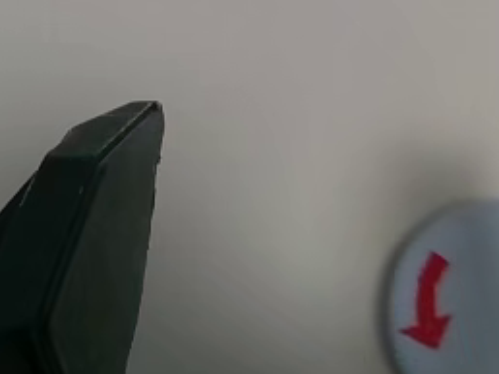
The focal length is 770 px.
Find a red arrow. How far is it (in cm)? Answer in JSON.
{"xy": [434, 274], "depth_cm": 16.6}
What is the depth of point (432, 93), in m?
0.187
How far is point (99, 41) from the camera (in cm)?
19.8
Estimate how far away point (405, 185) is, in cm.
17.6
